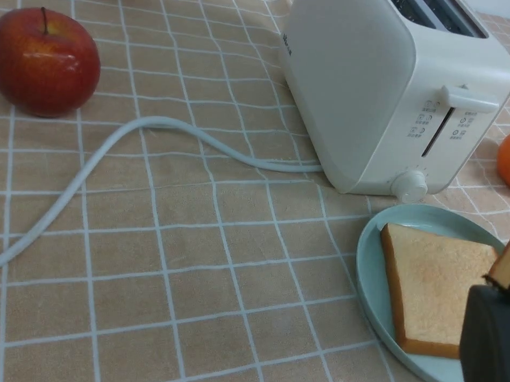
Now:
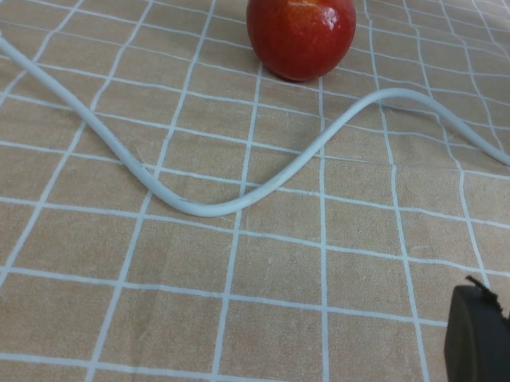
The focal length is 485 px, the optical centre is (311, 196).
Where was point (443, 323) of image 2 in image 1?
[196, 318]
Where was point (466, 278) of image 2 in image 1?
[216, 275]
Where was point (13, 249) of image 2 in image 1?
out of view
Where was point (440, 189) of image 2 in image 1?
[197, 201]
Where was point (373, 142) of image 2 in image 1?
[135, 167]
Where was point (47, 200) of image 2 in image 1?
out of view
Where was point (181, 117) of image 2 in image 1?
out of view
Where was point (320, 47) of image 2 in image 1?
[67, 91]
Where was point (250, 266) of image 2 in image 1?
[21, 314]
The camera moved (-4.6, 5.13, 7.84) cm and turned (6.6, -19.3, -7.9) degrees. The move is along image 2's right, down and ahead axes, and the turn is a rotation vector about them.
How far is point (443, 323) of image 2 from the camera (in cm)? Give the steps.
Same point in image 1: (196, 318)
Lens distortion: small
With the camera's turn undone = (196, 318) rotated by (-6.6, 19.3, 7.9) degrees = (341, 369)
Shift in x = 341 − 443 = -102 px
Pixels from centre = 341 − 311 = 30 px
Depth = (focal length × move right − pixels from centre × move ahead) / shift = (485 × (-4.6) − 30 × 7.84) / (-102) = (-2231 − 235.2) / (-102) = -2466.2 / (-102) = 24.2 cm
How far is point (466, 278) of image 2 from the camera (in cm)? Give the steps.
Same point in image 1: (216, 275)
Lens distortion: small
With the camera's turn undone = (216, 275) rotated by (-6.6, 19.3, 7.9) degrees = (366, 330)
Shift in x = 366 − 466 = -100 px
Pixels from centre = 366 − 311 = 55 px
Depth = (focal length × move right − pixels from centre × move ahead) / shift = (485 × (-4.6) − 55 × 7.84) / (-100) = (-2231 − 431.2) / (-100) = -2662.2 / (-100) = 26.6 cm
